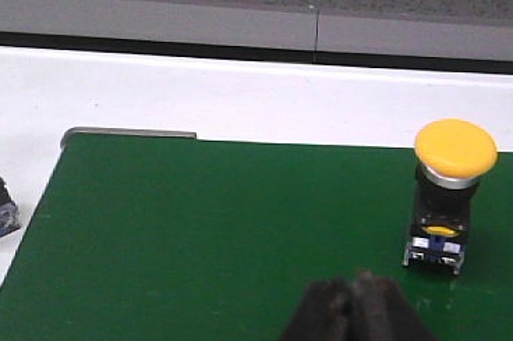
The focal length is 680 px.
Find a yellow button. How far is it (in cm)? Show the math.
Location: (457, 149)
Endpoints: (416, 148), (496, 148)
Size in the image = 496 - 416 = 80 px
Actual size ~ 3.8 cm
Depth = focal length * actual size / size in the image = 680 * 3.8 / 80 = 32.3 cm
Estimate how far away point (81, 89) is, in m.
0.56
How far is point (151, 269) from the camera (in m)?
0.34
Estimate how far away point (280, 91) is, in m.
0.58
